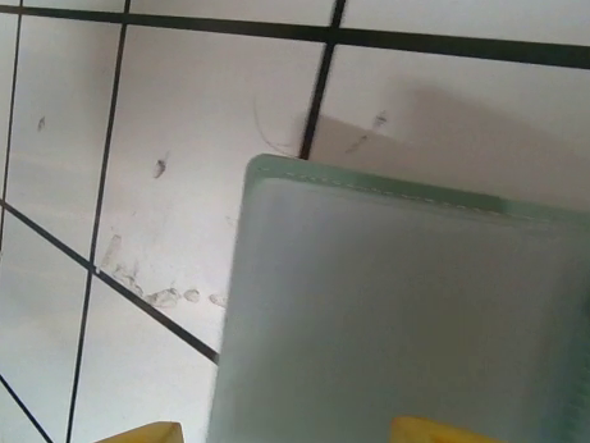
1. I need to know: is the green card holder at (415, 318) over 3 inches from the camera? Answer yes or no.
yes
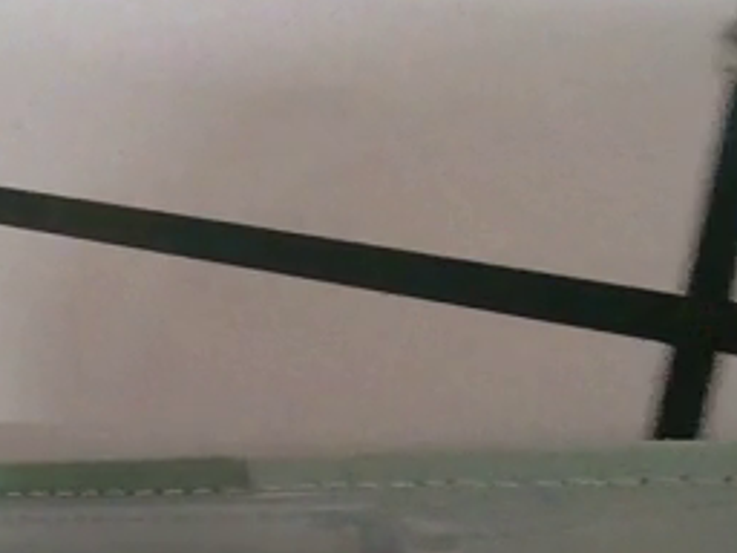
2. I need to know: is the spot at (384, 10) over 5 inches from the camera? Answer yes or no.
no
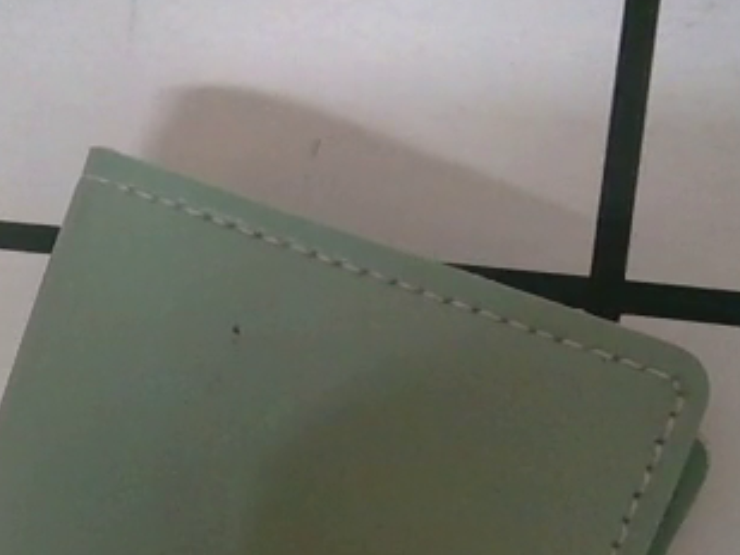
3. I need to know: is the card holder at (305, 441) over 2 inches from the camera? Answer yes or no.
yes
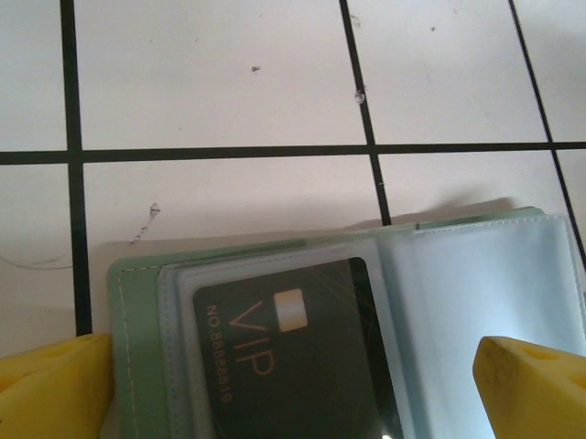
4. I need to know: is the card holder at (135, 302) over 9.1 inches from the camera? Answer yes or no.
no
